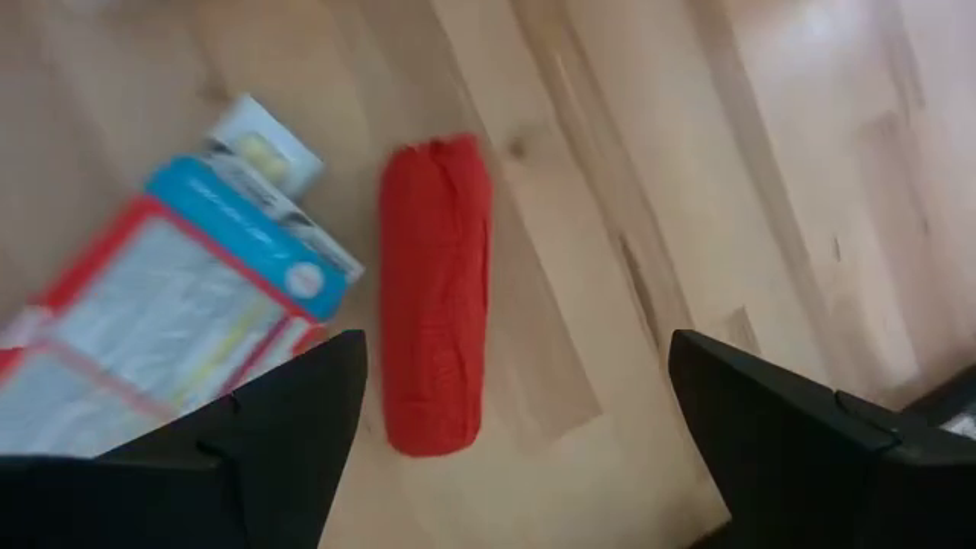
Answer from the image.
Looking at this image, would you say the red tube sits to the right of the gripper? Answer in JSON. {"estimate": false}
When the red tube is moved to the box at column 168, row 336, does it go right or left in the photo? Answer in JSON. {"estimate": "left"}
